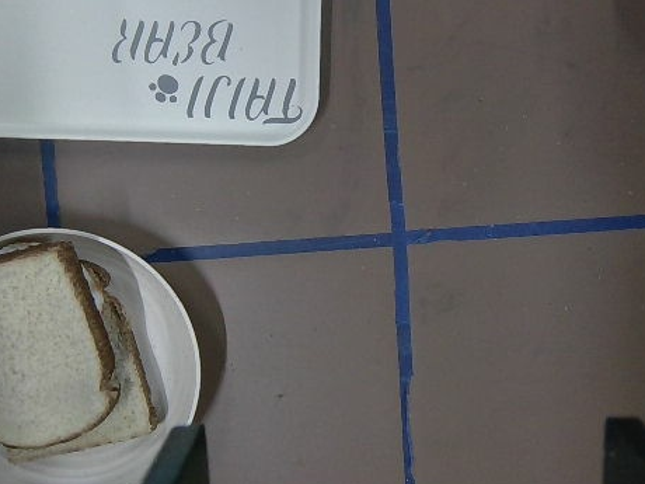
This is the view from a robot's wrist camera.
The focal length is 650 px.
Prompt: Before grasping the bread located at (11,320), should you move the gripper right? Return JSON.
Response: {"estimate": false}

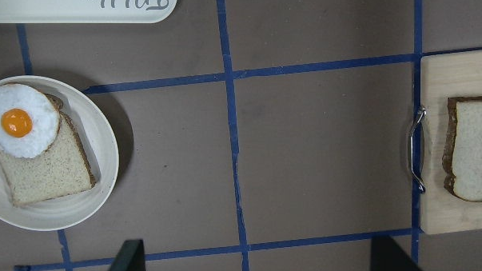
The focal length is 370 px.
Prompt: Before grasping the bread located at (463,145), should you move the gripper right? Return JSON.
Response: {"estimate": true}

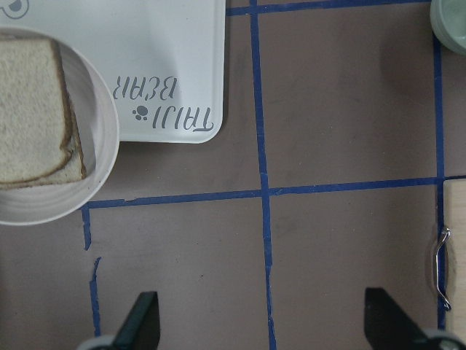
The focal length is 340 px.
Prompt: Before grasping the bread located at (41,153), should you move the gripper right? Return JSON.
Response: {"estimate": false}

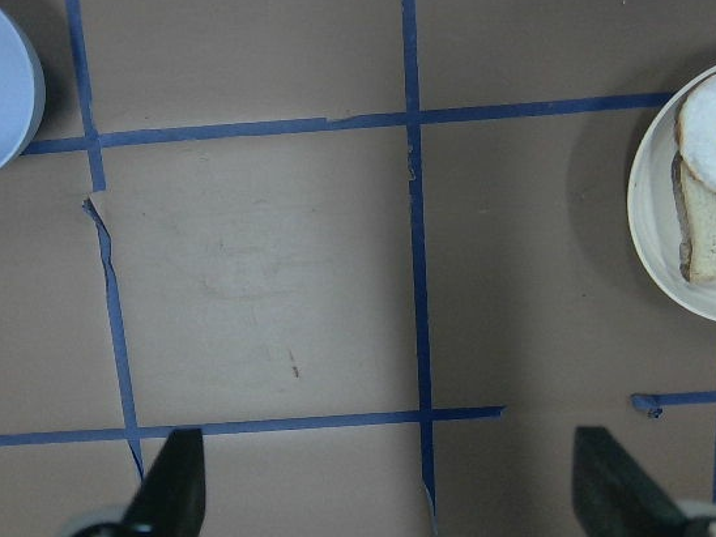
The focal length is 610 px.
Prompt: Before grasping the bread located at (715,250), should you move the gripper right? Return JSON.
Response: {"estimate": true}

